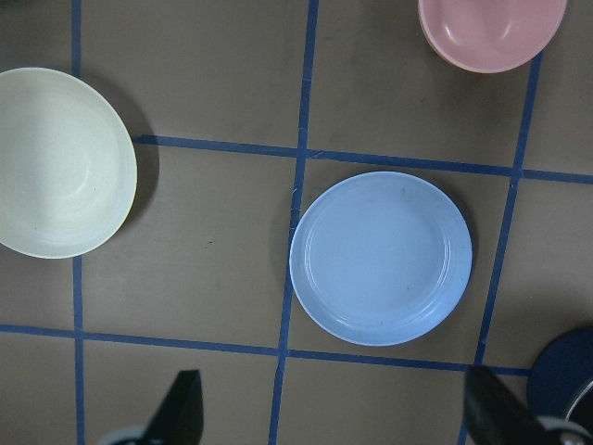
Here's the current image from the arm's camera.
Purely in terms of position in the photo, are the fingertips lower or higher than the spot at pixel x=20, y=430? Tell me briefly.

In the photo, the fingertips appear higher than the spot at pixel x=20, y=430.

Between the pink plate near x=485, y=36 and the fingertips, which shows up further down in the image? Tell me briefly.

In the image, the fingertips appear further down.

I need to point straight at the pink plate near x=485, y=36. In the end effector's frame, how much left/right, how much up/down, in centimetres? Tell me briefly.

Move 17.7 centimeters right and 21.5 centimeters up.

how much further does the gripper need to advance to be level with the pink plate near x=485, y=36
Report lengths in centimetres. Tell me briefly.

That'd be 30.4 centimeters.

